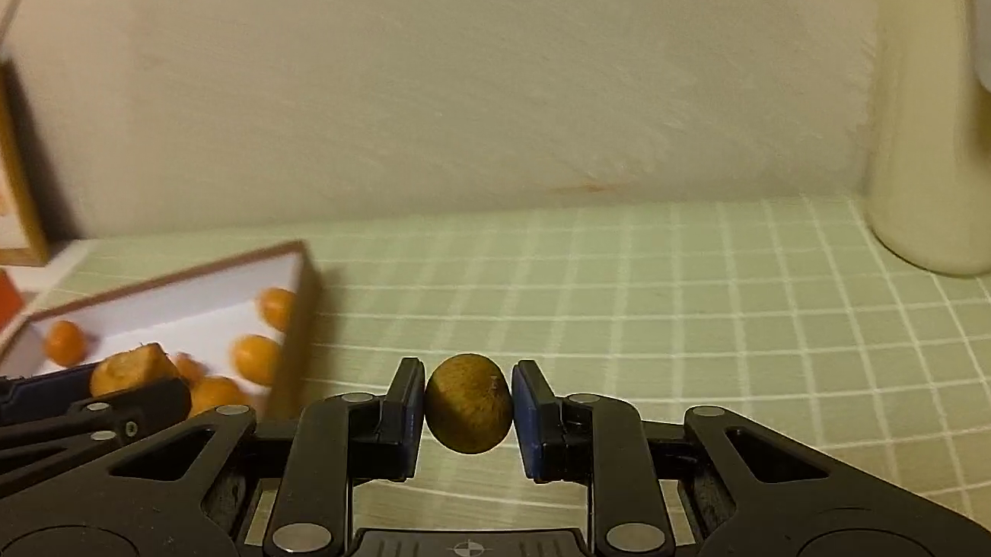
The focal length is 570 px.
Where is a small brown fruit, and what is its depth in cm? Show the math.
Position in the image: (466, 405)
Opposite edges: (451, 357), (483, 452)
Apparent span = sqrt((483 - 451)**2 + (452 - 357)**2) = 100 px
Real span ~ 2.2 cm
Distance = focal length * real span / apparent span = 570 * 2.2 / 100 = 12.5 cm
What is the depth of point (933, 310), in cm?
27.1
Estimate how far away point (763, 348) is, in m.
0.294
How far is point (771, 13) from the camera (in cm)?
37.0
